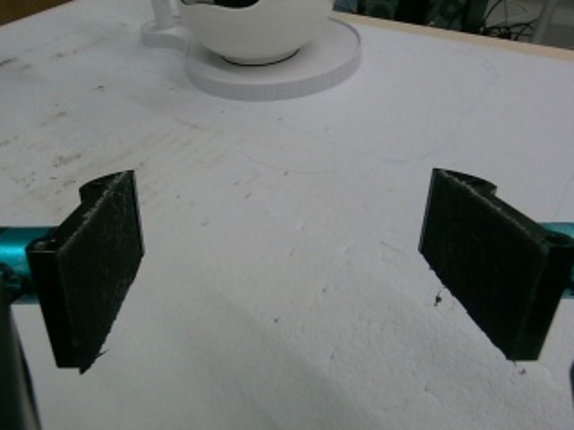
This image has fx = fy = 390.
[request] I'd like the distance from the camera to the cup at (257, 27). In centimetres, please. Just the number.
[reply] 29.4
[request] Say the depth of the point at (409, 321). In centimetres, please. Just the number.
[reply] 17.6
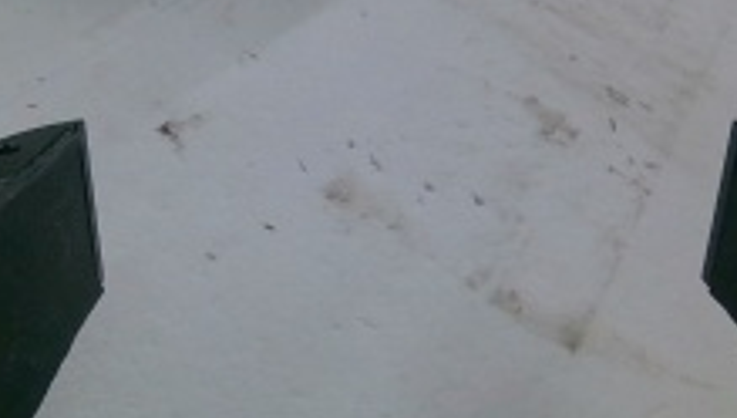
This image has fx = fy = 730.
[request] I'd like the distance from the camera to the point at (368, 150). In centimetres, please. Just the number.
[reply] 21.0
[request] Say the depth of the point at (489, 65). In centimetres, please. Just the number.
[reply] 24.4
